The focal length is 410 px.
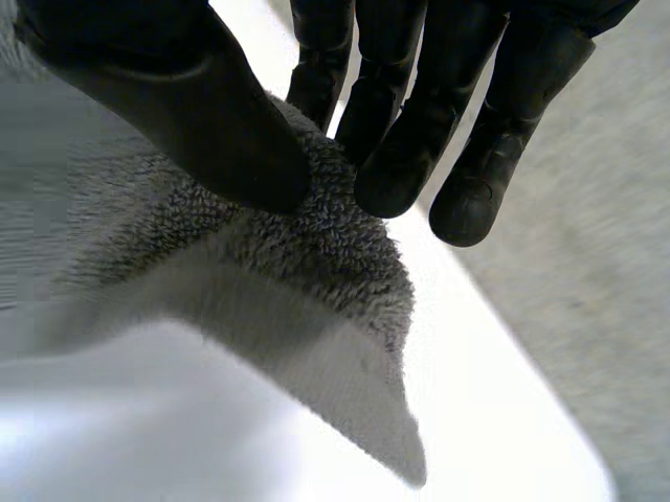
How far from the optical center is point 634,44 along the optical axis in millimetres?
498

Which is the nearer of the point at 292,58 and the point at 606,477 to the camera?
the point at 606,477

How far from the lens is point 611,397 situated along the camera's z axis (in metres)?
0.58

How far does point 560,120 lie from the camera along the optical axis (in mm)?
558

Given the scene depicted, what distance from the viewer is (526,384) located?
58.3cm

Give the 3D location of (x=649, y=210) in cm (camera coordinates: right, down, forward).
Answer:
(40.5, -4.7, 51.9)

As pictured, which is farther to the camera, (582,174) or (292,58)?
(292,58)

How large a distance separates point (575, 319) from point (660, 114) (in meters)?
0.29

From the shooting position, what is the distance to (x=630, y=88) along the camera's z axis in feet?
1.67

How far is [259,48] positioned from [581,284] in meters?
0.60

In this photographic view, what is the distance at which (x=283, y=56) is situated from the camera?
2.312 feet

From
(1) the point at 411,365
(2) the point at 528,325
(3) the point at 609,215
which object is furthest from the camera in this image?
(2) the point at 528,325

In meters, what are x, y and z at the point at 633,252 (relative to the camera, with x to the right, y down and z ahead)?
(0.398, 0.007, 0.537)

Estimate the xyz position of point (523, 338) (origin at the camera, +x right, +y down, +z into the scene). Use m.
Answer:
(0.301, 0.142, 0.642)

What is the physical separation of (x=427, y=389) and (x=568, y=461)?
269 mm

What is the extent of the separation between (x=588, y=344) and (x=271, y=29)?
73.2 centimetres

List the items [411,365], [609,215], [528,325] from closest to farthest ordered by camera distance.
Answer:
[411,365] < [609,215] < [528,325]

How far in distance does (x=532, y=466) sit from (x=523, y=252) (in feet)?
0.96

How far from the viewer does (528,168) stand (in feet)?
1.95

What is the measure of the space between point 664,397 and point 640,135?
349mm

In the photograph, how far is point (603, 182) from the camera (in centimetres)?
54.2

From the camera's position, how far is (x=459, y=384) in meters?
0.48
